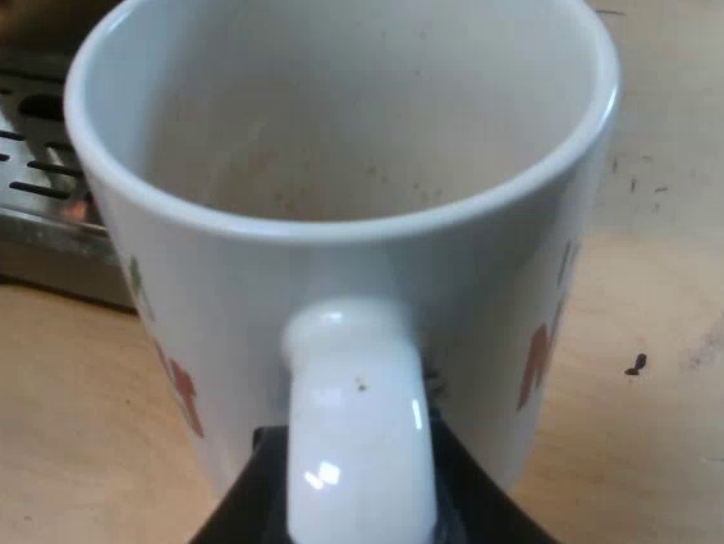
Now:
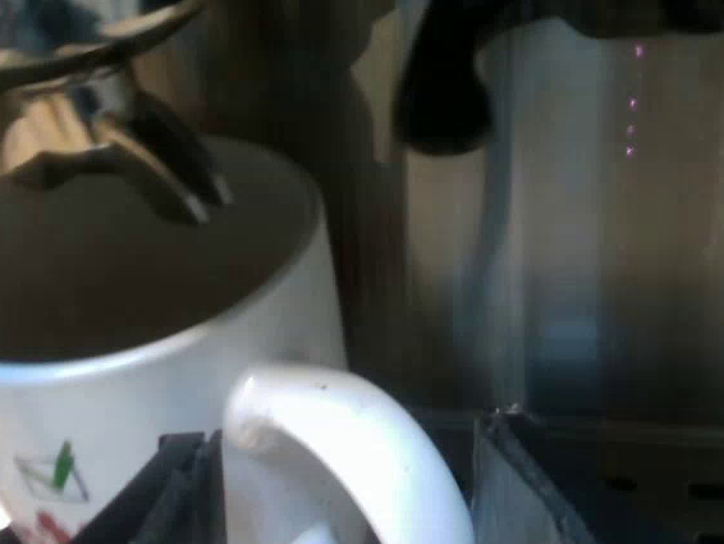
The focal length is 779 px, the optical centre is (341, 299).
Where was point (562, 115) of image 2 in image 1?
out of view
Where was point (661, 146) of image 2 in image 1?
out of view
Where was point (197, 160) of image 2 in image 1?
out of view
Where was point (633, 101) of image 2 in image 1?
out of view
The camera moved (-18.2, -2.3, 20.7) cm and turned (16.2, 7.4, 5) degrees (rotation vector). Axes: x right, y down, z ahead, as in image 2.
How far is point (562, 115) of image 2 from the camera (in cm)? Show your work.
Match in image 1: out of view, so can't triangulate
Estimated depth ≈ 17.6 cm
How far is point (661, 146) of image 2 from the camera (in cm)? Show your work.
Match in image 1: out of view, so can't triangulate
Estimated depth ≈ 17.6 cm
